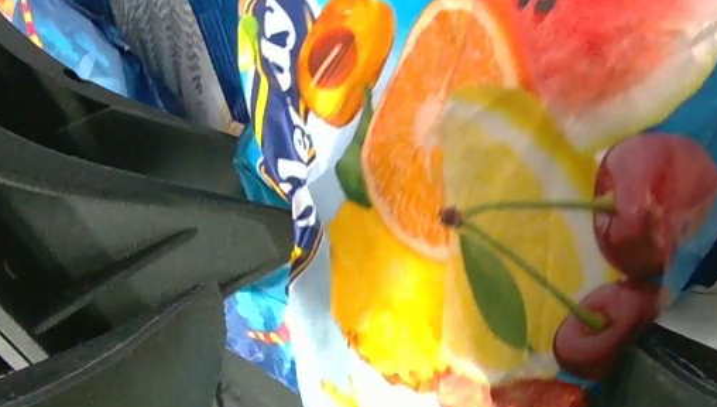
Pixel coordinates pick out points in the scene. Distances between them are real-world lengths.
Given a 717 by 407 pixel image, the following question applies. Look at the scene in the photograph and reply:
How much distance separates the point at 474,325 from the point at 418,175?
28 millimetres

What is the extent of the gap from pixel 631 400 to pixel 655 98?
50mm

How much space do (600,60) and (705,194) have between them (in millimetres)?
26

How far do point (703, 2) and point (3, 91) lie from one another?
18.5 cm

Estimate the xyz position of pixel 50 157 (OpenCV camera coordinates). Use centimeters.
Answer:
(-7.7, -1.1, 15.8)

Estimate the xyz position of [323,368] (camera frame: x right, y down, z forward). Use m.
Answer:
(-0.007, 0.036, 0.132)

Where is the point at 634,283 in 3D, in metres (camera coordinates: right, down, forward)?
(0.044, 0.013, 0.094)

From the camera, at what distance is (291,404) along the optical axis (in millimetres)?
321

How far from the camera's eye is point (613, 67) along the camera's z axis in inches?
3.55

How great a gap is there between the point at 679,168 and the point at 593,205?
13 millimetres

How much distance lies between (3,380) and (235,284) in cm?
9.1

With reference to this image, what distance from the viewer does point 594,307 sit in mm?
96

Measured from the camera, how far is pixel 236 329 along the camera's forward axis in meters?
0.216

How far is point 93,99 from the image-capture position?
0.642 ft

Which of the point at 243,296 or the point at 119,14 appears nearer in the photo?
the point at 243,296

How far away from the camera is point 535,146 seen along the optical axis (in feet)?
0.312

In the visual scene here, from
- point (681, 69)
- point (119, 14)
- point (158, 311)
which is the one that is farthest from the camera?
point (119, 14)

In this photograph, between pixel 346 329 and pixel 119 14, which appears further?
pixel 119 14

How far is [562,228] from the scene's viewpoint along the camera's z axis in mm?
95

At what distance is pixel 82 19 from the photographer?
26.4cm

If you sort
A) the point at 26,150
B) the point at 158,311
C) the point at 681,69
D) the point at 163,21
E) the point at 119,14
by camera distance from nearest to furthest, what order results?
1. the point at 681,69
2. the point at 158,311
3. the point at 26,150
4. the point at 163,21
5. the point at 119,14

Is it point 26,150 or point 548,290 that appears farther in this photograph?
point 26,150

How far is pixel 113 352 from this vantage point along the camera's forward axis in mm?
99
